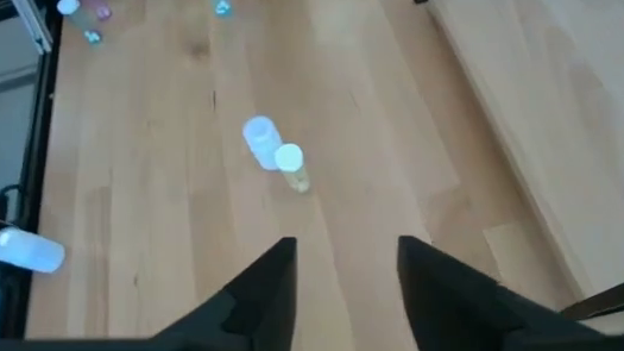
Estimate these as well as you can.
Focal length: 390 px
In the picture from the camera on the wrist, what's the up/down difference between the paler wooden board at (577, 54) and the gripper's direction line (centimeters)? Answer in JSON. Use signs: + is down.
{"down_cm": -4.5}
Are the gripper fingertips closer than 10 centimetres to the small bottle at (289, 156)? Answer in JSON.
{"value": false}
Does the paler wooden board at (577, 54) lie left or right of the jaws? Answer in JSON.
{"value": "right"}
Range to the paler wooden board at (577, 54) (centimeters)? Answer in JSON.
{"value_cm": 36.8}
